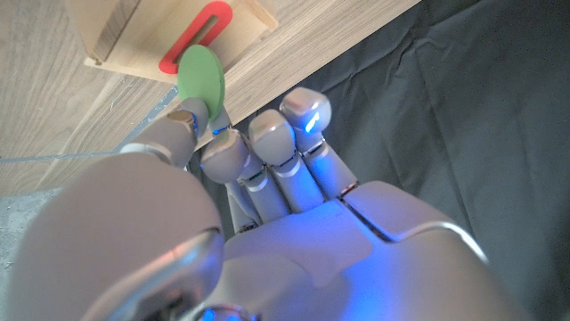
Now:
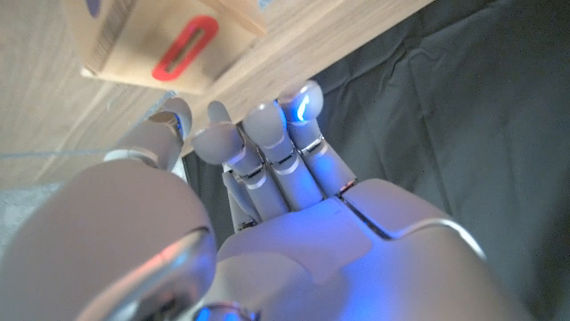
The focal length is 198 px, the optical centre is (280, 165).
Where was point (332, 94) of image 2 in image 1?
[338, 87]
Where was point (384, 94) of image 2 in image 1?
[391, 86]
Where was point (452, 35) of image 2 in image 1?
[461, 22]
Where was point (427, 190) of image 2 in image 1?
[438, 182]
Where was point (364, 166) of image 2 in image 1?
[371, 159]
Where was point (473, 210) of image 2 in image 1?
[486, 201]
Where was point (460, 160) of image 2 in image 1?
[471, 150]
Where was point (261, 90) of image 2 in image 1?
[266, 86]
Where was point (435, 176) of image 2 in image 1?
[445, 168]
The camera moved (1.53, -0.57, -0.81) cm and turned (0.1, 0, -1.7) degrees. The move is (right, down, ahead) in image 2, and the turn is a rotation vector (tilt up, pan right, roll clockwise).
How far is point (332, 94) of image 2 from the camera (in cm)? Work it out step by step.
Same point in image 1: (338, 87)
Lens distortion: small
With the camera's turn undone = (338, 87) rotated by (-0.1, 0, 1.7) degrees = (340, 89)
Parallax in x = 340 - 332 = 8 px, too small to triangulate
Estimated depth ≈ 48.2 cm
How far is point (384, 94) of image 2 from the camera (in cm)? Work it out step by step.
Same point in image 1: (391, 86)
Lens distortion: small, but non-square pixels can throw off triangulation
Estimated depth ≈ 43.2 cm
